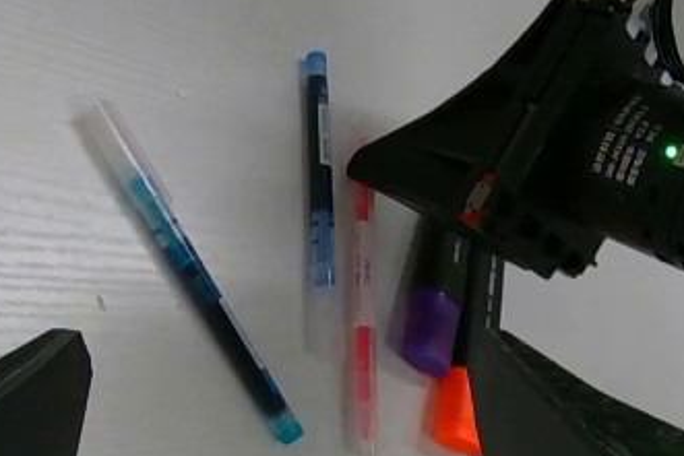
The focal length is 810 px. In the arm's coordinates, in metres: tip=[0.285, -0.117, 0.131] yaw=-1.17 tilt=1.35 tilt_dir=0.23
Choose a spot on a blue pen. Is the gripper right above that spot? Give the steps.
Blue pen: at (102, 122)
Going straight down, the gripper lands at: (31, 445)
Error right in the picture: about 0.010 m
Error up in the picture: about 0.115 m
Picture right, in the arm's axes = (cos(yaw), sin(yaw)) = (cos(-1.17), sin(-1.17)) = (0.390, -0.921)
Picture up, in the arm's axes = (-sin(yaw), cos(yaw)) = (0.921, 0.390)
Move = error right * picture right + error up * picture up = 0.010 * (0.390, -0.921) + 0.115 * (0.921, 0.390) = (0.110, 0.036) m
New position = tip + move = (0.285, -0.117) + (0.110, 0.036) = (0.395, -0.081) m
Length of the move = sqrt(0.110^2 + 0.036^2) = 0.116 m
Lined up (within 0.02 m)? 0.116 >= 0.02, so no
